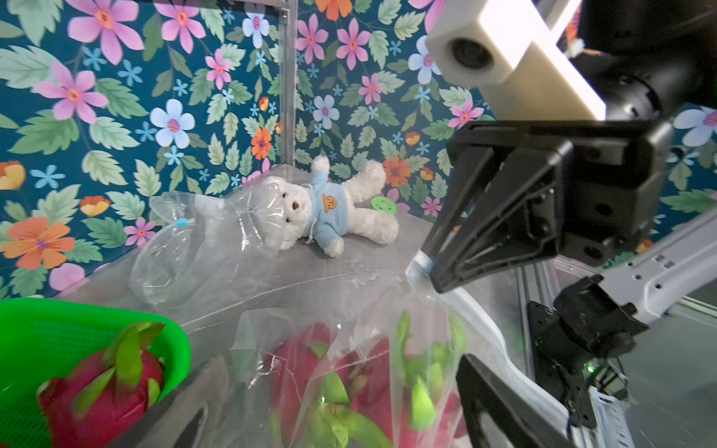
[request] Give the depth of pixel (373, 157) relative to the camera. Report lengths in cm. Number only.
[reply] 74.9
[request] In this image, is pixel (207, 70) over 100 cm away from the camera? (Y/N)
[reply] N.
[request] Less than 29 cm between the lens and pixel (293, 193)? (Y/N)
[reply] N.
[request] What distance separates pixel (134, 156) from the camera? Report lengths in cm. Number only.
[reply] 45.0
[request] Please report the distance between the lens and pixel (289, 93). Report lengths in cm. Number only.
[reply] 73.7
